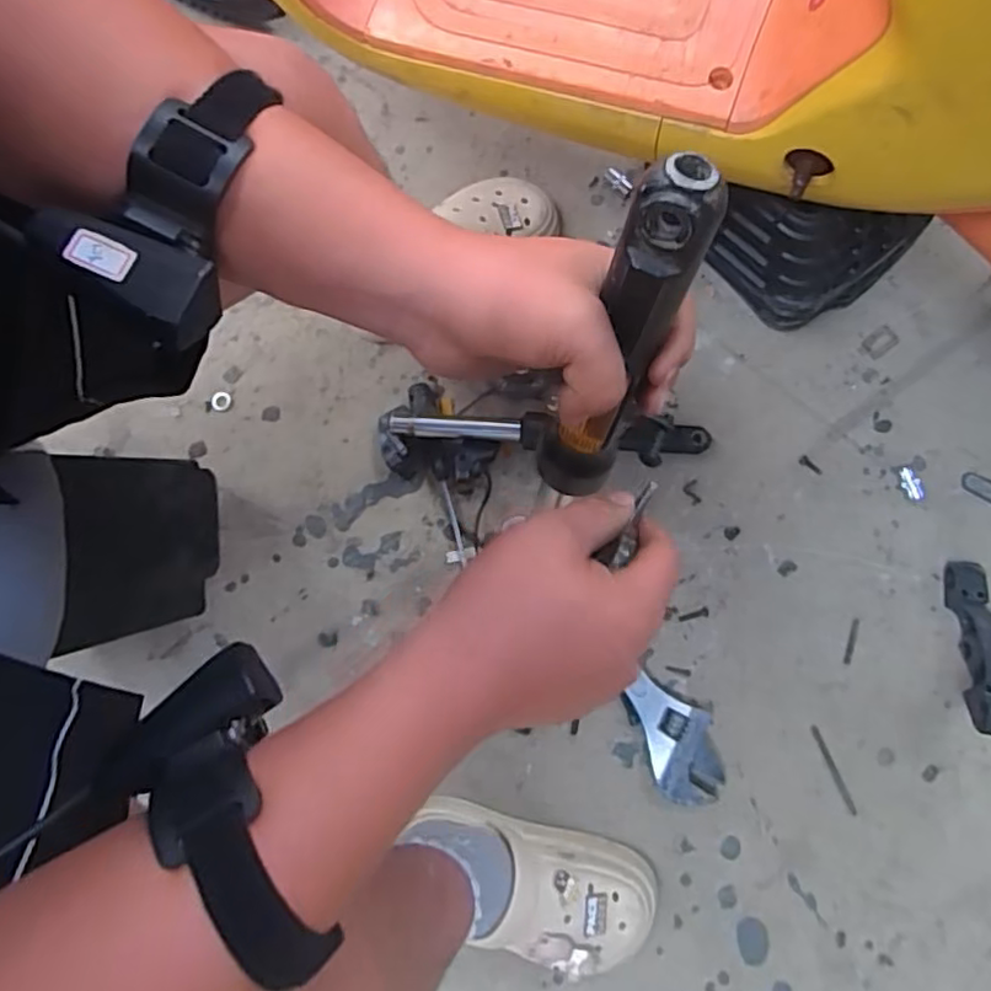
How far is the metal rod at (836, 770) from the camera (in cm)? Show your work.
Endpoints: (812, 725), (855, 816)
Actual size ≈ 10.9 cm
Apparent size = sqrt((855 - 812)^2 + (816 - 725)^2) = 101 px
Focal length ≈ 730 px
Depth = focal length * actual size / apparent size = 730 * 10.9 / 101 = 78.8 cm
